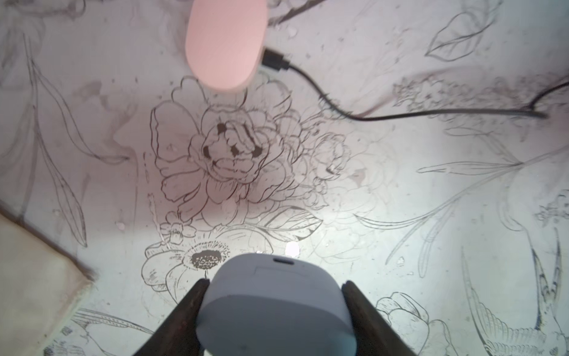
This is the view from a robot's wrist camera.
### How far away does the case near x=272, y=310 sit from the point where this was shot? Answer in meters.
about 0.067 m

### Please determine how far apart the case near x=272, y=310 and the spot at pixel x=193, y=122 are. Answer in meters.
about 0.120 m

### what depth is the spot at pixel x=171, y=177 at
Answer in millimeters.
about 143 mm

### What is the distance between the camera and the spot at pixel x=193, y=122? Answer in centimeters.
about 13.8 cm

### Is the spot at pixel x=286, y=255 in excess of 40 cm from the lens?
no

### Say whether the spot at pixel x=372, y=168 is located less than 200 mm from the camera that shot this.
yes

